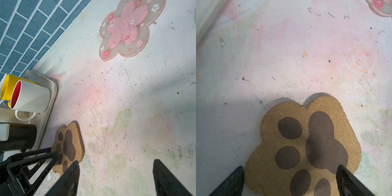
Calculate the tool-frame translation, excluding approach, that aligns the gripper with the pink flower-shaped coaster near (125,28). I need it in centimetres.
2.3 to the right, 11.3 up

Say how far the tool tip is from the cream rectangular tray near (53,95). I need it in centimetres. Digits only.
32.7

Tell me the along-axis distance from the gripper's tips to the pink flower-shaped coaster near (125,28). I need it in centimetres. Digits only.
21.5

